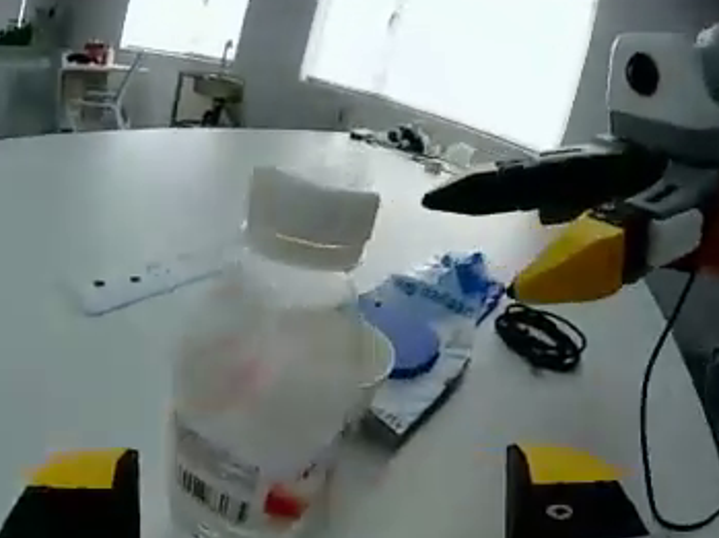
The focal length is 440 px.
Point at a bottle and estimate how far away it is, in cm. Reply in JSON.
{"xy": [275, 353], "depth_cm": 10.5}
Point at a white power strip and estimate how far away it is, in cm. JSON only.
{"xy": [99, 295], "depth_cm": 32.5}
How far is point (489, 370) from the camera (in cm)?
37.0
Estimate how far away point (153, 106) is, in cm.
354.5
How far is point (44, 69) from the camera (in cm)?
112.7
